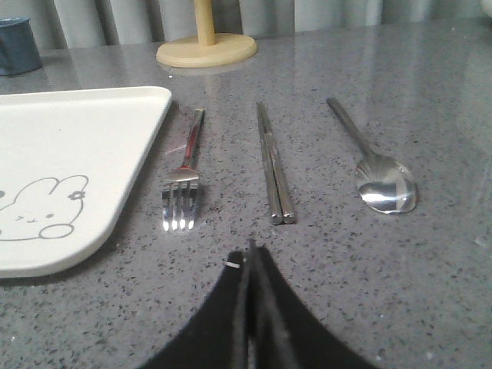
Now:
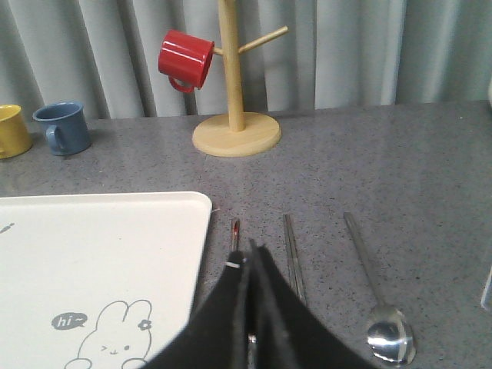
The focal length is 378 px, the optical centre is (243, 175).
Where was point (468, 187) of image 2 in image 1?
[467, 73]
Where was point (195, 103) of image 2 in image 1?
[163, 31]
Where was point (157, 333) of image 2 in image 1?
[91, 201]
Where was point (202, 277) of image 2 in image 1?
[155, 156]
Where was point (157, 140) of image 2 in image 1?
[117, 60]
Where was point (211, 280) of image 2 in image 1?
[167, 157]
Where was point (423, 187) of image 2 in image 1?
[416, 76]
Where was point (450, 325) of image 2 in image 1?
[460, 176]
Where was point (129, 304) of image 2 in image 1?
[60, 180]
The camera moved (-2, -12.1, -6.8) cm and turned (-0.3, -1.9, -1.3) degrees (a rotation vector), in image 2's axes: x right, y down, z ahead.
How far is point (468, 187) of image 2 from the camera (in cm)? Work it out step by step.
Same point in image 1: (467, 73)
Lens distortion: small
Corrected for the turn = (467, 73) rotated by (0.3, 1.9, 1.3) degrees = (487, 74)
Parallax in y = 74 - 187 = -113 px
Pixels from centre = 74 - 175 = -101 px
Depth = (focal length × move down - pixels from centre × move ahead) / parallax = (378 × (-12.1) - (-101) × (-6.8)) / (-113) = (-4573.8 - 686.8) / (-113) = -5260.6 / (-113) = 46.6 cm
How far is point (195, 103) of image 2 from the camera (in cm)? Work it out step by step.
Same point in image 1: (163, 31)
Lens distortion: small
Corrected for the turn = (163, 31) rotated by (0.3, 1.9, 1.3) degrees = (179, 28)
Parallax in y = 28 - 103 = -75 px
Pixels from centre = 28 - 175 = -147 px
Depth = (focal length × move down - pixels from centre × move ahead) / parallax = (378 × (-12.1) - (-147) × (-6.8)) / (-75) = (-4573.8 - 999.6) / (-75) = -5573.4 / (-75) = 74.3 cm
